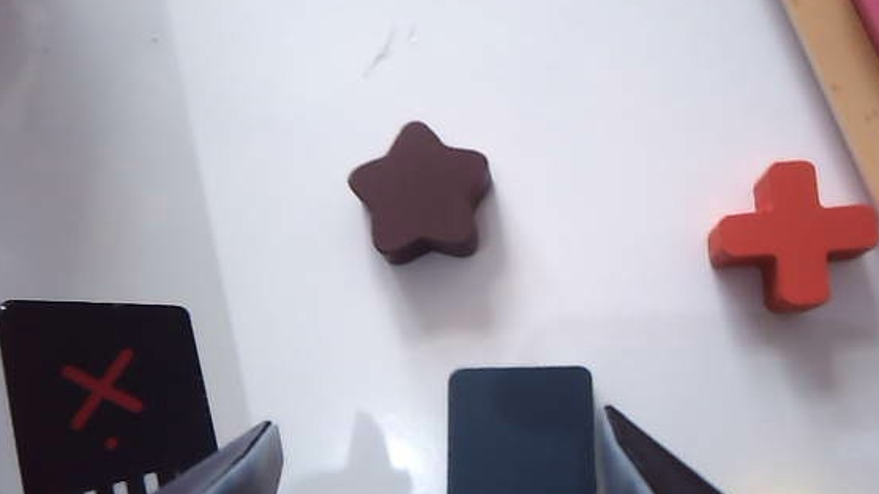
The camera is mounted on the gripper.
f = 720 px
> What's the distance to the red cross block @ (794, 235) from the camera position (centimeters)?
15.7
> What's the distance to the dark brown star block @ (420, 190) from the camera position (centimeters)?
16.6
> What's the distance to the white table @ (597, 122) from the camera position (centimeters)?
17.6
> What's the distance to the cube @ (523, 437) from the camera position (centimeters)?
15.5
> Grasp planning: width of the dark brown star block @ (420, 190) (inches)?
1.2
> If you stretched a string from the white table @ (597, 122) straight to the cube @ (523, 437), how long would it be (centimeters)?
7.9
